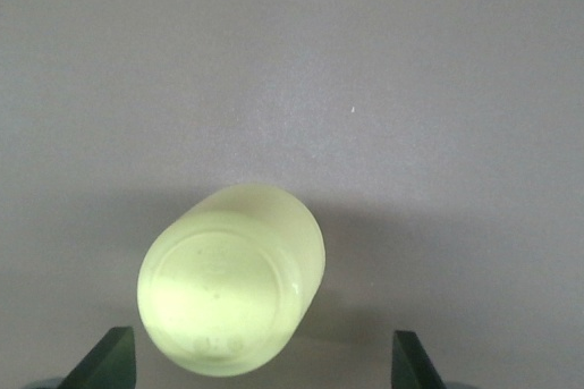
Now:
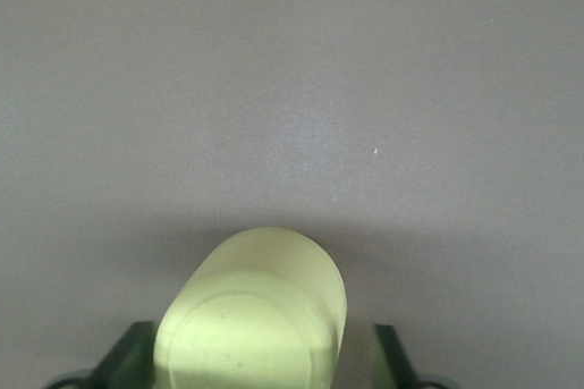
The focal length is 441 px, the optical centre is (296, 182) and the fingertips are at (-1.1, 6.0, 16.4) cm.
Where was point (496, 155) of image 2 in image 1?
[469, 114]
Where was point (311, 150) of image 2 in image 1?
[291, 108]
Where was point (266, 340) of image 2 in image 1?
[240, 273]
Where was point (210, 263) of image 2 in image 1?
[192, 210]
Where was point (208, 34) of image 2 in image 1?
out of view
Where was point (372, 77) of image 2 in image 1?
[350, 38]
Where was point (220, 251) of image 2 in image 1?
[203, 203]
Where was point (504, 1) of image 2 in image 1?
out of view
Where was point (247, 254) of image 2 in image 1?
[227, 203]
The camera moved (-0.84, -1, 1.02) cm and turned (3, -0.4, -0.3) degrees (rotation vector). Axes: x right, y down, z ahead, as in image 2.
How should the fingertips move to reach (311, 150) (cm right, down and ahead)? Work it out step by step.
Same point in image 1: (291, 108)
Lens distortion: small
Without the rotation = (291, 108) rotated by (-3, 0.4, 0.3) degrees = (294, 132)
Shift in y = 132 − 150 = -18 px
Pixels from centre = 132 − 182 = -50 px
Depth = (focal length × move down − pixels from centre × move ahead) / shift = (441 × (-1) − (-50) × 1.02) / (-18) = (-441 − (-51)) / (-18) = -390 / (-18) = 21.7 cm
Right of the camera = (x − centre x) × depth / focal length = (311 − 296) × 21.7 / 441 = 0.7 cm
Down from the camera = (y − centre y) × depth / focal length = (150 − 182) × 21.7 / 441 = -1.6 cm
From the fingertips = (right, down, depth) − fingertips = (0.7, -1.6, 21.7) − (-1.1, 6.0, 16.4) = (1.8, -7.6, 5.3) cm
Between the fingers? no
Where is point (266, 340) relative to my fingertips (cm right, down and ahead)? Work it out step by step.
Same point in image 1: (240, 273)
Lens distortion: small
Without the rotation = (240, 273) rotated by (-3, 0.4, 0.3) degrees = (242, 297)
Shift in y = 297 − 340 = -43 px
Pixels from centre = 297 − 182 = 115 px
Depth = (focal length × move down − pixels from centre × move ahead) / shift = (441 × (-1) − 115 × 1.02) / (-43) = (-441 − 117.3) / (-43) = -558.3 / (-43) = 13.0 cm
Right of the camera = (x − centre x) × depth / focal length = (266 − 296) × 13.0 / 441 = -0.9 cm
Down from the camera = (y − centre y) × depth / focal length = (340 − 182) × 13.0 / 441 = 4.7 cm
From the fingertips = (right, down, depth) − fingertips = (-0.9, 4.7, 13.0) − (-1.1, 6.0, 16.4) = (0.2, -1.3, -3.4) cm
Between the fingers? maybe
